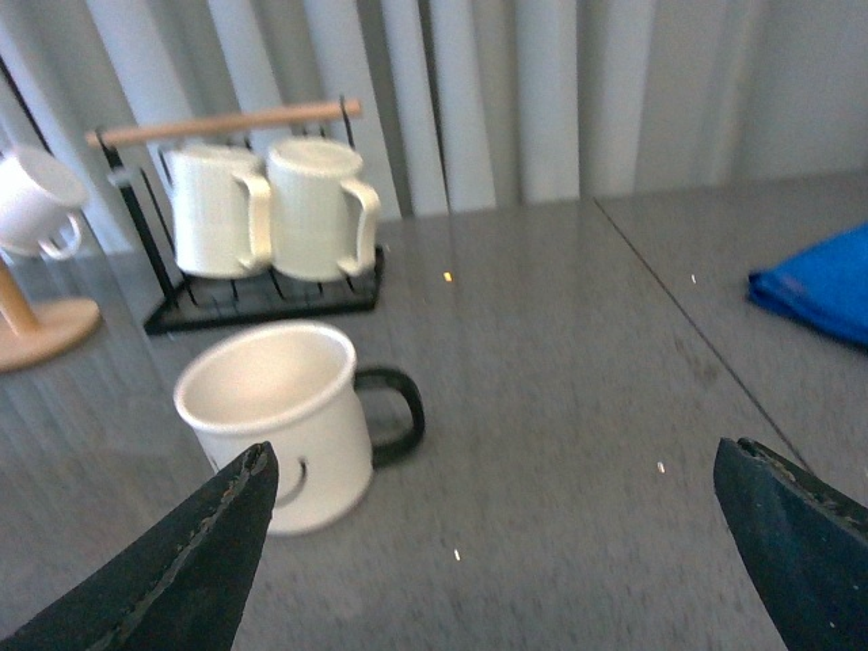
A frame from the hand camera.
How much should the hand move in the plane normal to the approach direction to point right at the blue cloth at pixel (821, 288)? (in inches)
right 11.5 / down 4.3
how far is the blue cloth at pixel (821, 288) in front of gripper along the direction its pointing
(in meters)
0.304
